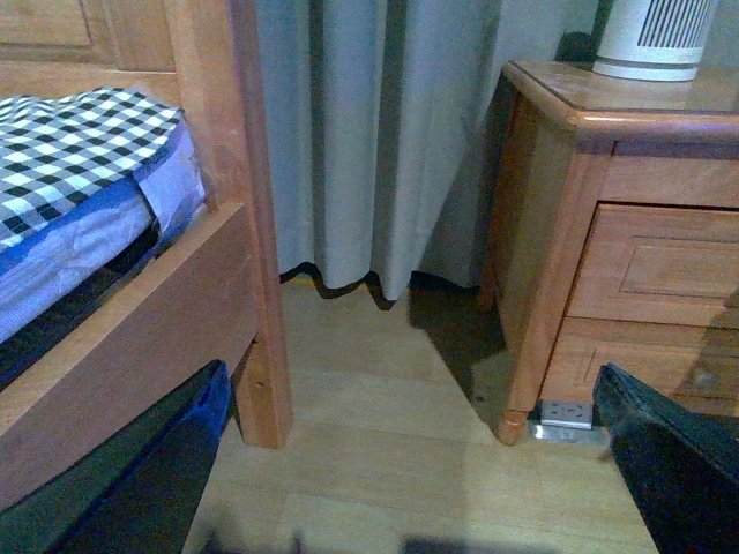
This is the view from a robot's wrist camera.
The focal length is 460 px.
> What's the range from the camera to the surface at (36, 291) (centimetres)?
Roughly 26.9 cm.
> Which has more distance from the camera: the surface at (554, 52) or the surface at (181, 411)?
The surface at (554, 52).
> Could you estimate how far the surface at (647, 124) is from the camera (centimetres)?
Roughly 42.4 cm.
> Is it the surface at (254, 299) or the surface at (134, 464) that's farther from the camera?
The surface at (254, 299).
> Camera distance of the surface at (579, 313) (centimetres)?
Roughly 54.7 cm.
> So how far is the surface at (647, 124) from the surface at (254, 299) (centimetres)?
Roughly 43.5 cm.
> distance the surface at (134, 464) and the surface at (36, 291)
Use centimetres.
Roughly 25.8 cm.
